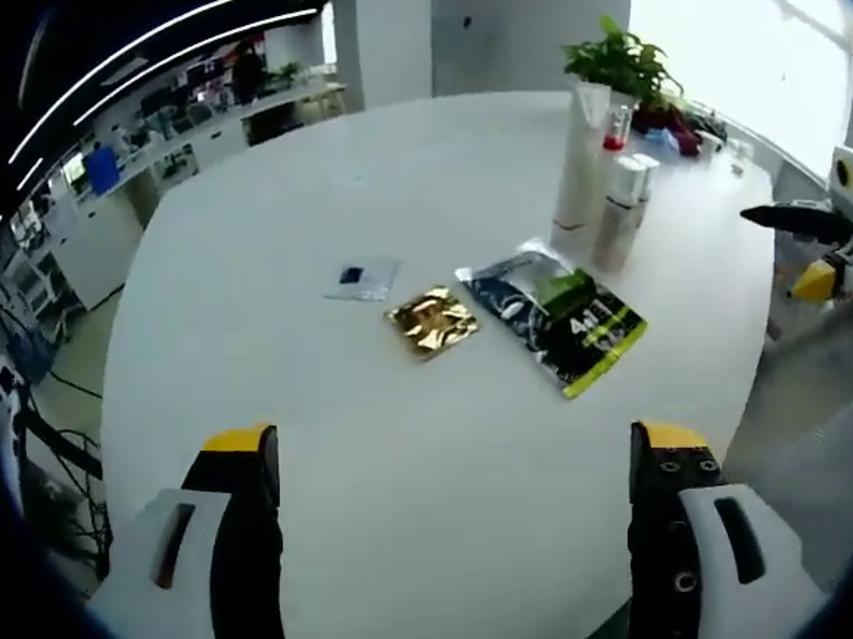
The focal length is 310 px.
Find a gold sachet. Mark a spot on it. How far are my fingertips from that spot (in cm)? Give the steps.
Where the fingertips would meet: at (440, 415), depth ~ 12.4 cm
Gold sachet: at (435, 320), depth ~ 26.8 cm
Ahead = object depth - fingertip depth = 26.8 - 12.4 = 14.4 cm
Right of the fingertips ~ -0.7 cm
Down from the fingertips ~ -2.9 cm
Straight-line distance = sqrt(ahead**2 + right**2 + down**2) = sqrt(14.4**2 + (-0.7)**2 + (-2.9)**2) = 14.7 cm
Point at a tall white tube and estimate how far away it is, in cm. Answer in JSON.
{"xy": [581, 155], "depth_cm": 24.9}
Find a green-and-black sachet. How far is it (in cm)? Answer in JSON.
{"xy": [566, 318], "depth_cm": 26.0}
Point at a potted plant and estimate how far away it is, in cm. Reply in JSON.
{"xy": [622, 65], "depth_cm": 62.2}
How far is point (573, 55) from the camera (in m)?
0.720
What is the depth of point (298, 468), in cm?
17.5
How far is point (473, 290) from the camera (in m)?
0.288
